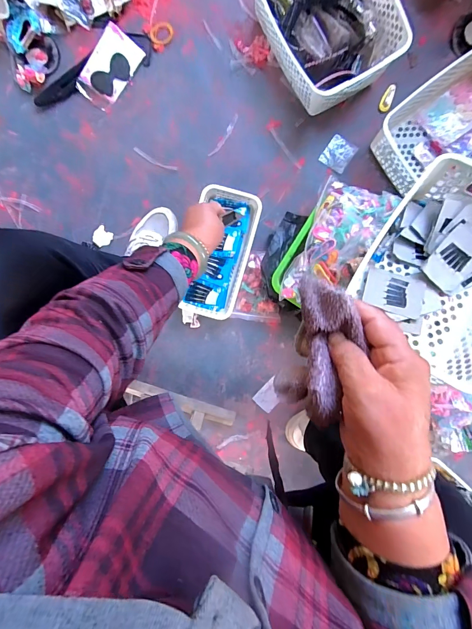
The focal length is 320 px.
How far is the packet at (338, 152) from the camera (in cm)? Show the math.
Edges: (347, 140), (327, 168)
Physical size: about 7.3 cm
Size in pixels = sqrt((347 - 327)^2 + (168 - 140)^2) = 34 px
Distance from the camera = focal length * physical size / size in pixels = 320 * 7.3 / 34 = 68.7 cm
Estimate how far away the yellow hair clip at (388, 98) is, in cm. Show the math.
Edges: (392, 84), (382, 113)
Physical size: about 6.6 cm
Size in pixels = sqrt((392 - 382)^2 + (113 - 84)^2) = 31 px
Distance from the camera = focal length * physical size / size in pixels = 320 * 6.6 / 31 = 68.1 cm
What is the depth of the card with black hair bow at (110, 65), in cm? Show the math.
Edges: (128, 35), (86, 98)
Physical size: about 16.4 cm
Size in pixels = sqrt((128 - 86)^2 + (98 - 35)^2) = 76 px
Distance from the camera = focal length * physical size / size in pixels = 320 * 16.4 / 76 = 69.1 cm
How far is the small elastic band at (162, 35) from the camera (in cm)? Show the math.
Edges: (148, 33), (174, 33)
Physical size: about 5.5 cm
Size in pixels = 174 - 148 = 26 px
Distance from the camera = focal length * physical size / size in pixels = 320 * 5.5 / 26 = 67.7 cm
